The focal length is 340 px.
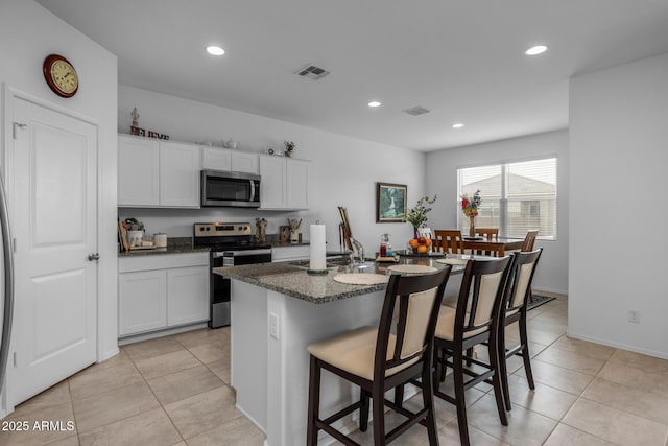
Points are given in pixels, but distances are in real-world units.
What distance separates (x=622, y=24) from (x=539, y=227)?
3.90m

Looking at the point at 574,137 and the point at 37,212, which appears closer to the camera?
the point at 37,212

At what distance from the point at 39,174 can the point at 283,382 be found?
224cm

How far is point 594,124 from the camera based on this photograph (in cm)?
338

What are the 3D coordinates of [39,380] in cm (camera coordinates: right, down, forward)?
(-205, 110, 240)

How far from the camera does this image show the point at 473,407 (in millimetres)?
2234

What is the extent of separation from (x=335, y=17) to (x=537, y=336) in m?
3.56

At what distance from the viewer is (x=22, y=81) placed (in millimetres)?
2275

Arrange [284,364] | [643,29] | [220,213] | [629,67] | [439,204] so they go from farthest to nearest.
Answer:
[439,204] → [220,213] → [629,67] → [643,29] → [284,364]

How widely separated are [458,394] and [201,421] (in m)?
1.52

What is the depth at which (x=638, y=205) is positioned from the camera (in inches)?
124

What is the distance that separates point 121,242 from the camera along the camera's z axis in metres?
3.45

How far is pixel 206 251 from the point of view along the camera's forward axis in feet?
12.4

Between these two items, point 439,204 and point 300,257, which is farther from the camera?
point 439,204

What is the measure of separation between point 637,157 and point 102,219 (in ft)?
15.7

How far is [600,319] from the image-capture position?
3373 mm

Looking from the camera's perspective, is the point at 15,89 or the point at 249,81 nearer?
the point at 15,89

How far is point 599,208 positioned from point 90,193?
4.62m

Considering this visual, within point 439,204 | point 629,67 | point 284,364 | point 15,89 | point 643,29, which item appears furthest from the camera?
point 439,204

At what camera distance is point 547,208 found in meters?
5.79

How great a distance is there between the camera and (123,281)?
3.26 metres

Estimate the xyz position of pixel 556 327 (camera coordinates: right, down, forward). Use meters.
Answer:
(2.50, 1.17, 3.87)

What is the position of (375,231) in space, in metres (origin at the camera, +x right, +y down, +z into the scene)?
(0.78, 0.16, 6.52)
